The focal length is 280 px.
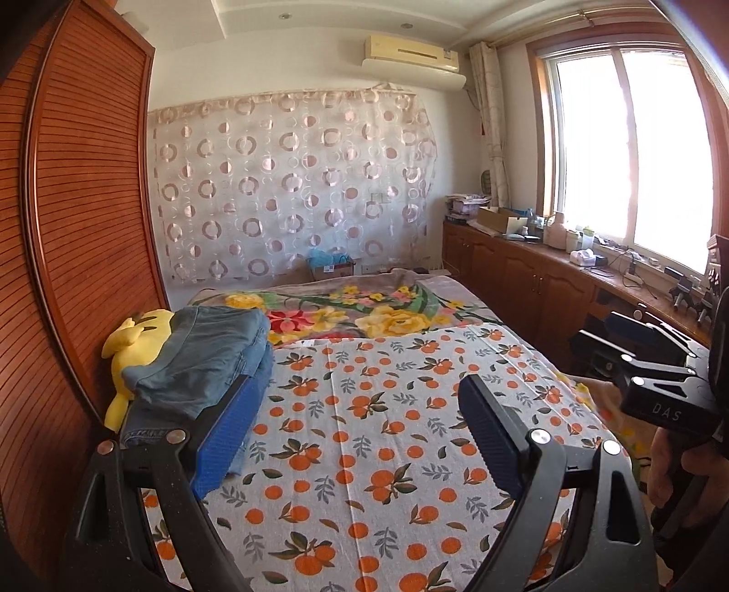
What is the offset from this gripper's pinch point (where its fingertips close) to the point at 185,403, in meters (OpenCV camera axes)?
(-0.190, 0.072, 0.124)

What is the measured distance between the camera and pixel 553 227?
4.920 ft

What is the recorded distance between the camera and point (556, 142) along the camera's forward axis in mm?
1439

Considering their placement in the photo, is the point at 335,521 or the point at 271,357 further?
the point at 271,357

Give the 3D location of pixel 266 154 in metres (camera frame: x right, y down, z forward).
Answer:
(-0.683, -1.136, 1.815)

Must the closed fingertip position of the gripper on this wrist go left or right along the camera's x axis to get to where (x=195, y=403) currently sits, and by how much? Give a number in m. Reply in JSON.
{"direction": "left", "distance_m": 0.178}

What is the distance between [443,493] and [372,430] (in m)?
0.134

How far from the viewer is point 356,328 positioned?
3.778 feet

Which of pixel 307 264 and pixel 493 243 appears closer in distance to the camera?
pixel 493 243

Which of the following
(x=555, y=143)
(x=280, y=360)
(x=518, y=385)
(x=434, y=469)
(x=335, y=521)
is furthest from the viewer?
(x=555, y=143)

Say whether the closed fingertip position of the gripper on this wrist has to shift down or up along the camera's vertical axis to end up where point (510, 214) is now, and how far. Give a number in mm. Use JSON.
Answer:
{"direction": "up", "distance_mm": 705}

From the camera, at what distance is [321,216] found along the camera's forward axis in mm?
2135

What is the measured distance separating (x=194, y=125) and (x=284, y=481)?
2337mm

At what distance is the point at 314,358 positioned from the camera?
514 mm

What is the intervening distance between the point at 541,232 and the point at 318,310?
5.307 ft

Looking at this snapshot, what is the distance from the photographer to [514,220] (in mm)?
1687

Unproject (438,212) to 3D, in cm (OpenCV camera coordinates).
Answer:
(69.9, -81.0, 228.2)

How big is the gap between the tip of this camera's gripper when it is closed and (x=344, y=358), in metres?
0.390

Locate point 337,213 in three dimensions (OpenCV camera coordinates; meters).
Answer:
(-0.164, -0.734, 2.151)

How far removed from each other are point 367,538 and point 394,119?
245.6 cm

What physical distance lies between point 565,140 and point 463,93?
1062mm

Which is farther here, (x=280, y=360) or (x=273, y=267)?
(x=273, y=267)

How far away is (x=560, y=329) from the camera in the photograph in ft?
4.234

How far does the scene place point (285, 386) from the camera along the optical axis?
0.445 meters

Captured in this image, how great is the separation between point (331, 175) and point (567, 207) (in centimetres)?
181.3

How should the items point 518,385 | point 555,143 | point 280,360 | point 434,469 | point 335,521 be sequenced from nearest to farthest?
1. point 335,521
2. point 434,469
3. point 518,385
4. point 280,360
5. point 555,143

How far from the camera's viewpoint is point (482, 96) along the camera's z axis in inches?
67.91
